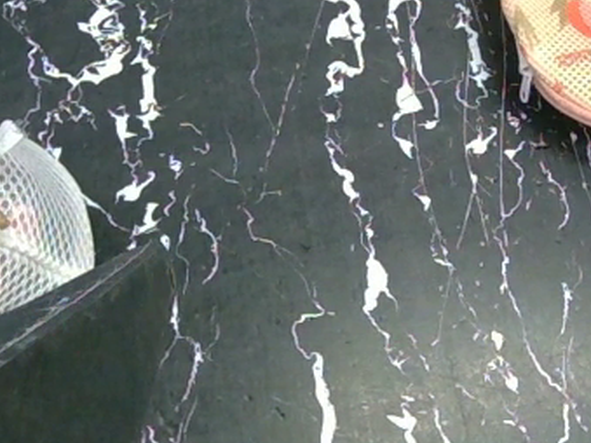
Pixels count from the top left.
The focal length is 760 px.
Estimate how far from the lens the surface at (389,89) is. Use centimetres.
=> about 43 cm
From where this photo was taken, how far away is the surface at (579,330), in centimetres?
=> about 37 cm
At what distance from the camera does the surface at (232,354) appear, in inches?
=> about 15 in
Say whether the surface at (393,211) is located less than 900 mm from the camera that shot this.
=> yes
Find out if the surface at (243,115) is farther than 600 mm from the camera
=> no
